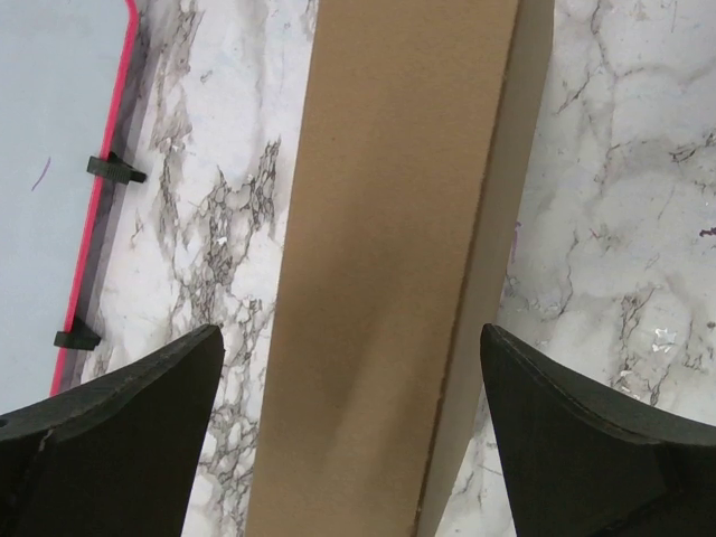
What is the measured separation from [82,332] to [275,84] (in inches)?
10.64

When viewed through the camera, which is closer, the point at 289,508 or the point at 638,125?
the point at 289,508

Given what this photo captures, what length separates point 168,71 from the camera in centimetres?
39.4

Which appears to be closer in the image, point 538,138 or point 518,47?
point 518,47

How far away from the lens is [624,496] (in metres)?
0.065

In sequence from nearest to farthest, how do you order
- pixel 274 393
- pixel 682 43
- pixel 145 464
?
pixel 145 464 < pixel 274 393 < pixel 682 43

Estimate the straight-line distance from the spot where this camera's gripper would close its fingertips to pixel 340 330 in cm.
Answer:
0.6

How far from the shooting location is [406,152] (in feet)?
0.464

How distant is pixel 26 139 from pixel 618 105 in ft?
1.337

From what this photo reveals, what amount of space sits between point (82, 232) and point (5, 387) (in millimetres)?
152

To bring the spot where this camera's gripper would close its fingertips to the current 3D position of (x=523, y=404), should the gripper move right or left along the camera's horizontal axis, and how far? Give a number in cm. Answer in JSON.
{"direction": "right", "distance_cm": 4.0}

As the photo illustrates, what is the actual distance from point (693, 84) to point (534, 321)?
0.162 meters

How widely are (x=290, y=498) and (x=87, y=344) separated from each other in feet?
1.084

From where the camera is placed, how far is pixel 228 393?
0.396m

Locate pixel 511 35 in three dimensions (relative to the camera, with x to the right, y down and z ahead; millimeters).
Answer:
(41, -63, 129)

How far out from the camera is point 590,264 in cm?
29.0

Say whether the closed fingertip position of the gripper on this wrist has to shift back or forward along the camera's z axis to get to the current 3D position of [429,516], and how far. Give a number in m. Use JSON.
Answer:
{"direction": "forward", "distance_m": 0.021}

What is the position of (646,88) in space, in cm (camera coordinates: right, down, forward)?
(16.6, -10.3, 27.3)

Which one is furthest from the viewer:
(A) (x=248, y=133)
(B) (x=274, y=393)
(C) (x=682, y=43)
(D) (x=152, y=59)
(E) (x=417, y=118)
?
(D) (x=152, y=59)

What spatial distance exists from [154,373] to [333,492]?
84 millimetres

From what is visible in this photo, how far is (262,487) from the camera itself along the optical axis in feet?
0.559

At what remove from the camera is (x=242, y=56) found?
1.208 feet

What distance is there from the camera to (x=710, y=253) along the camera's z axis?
26.7 cm

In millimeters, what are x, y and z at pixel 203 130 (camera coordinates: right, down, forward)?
(-122, -109, 386)

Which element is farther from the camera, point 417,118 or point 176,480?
point 417,118

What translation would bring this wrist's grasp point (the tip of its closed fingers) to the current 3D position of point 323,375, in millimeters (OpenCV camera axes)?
(-9, 14, 8)

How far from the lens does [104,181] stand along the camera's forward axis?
1.383 feet
